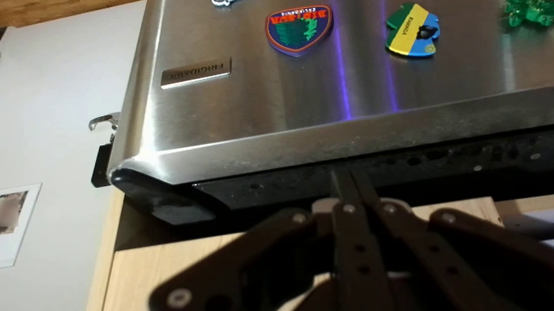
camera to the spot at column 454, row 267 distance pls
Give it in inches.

3.5 inches

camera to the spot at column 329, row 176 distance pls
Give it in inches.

15.9 inches

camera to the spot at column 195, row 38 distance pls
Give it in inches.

17.3 inches

